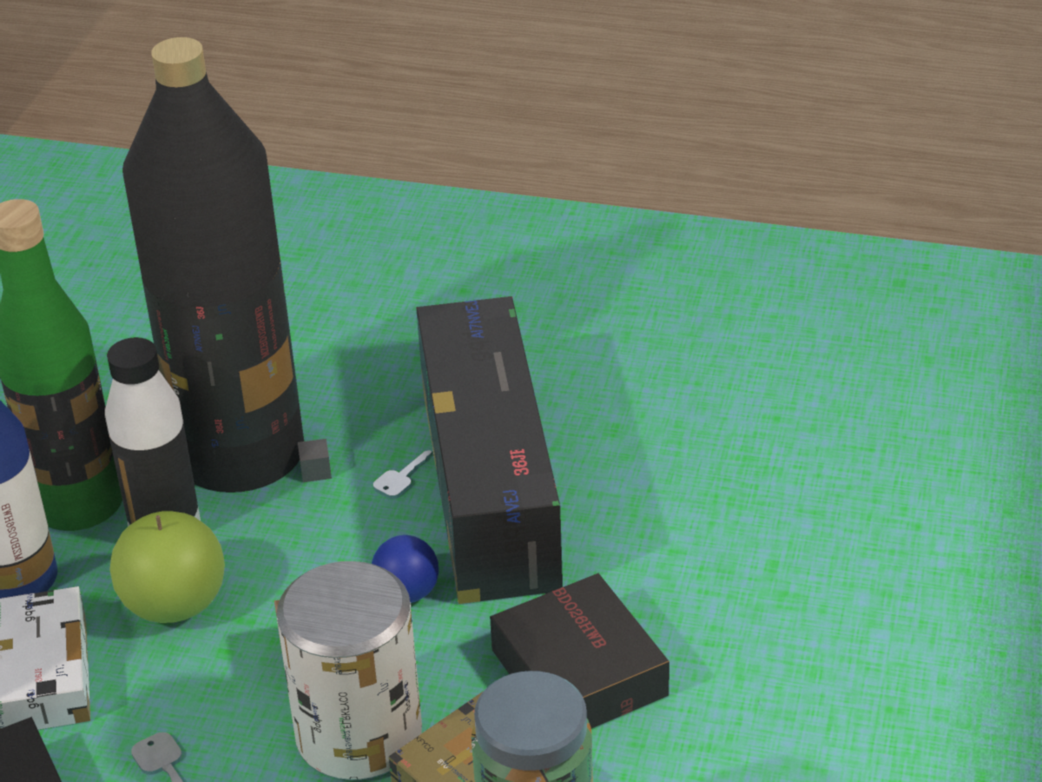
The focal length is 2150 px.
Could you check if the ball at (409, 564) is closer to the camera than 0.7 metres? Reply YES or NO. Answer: NO
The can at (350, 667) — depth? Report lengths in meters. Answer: 1.17 metres
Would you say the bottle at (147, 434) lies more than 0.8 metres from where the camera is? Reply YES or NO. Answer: YES
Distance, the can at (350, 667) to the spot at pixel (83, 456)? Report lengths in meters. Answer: 0.29 metres
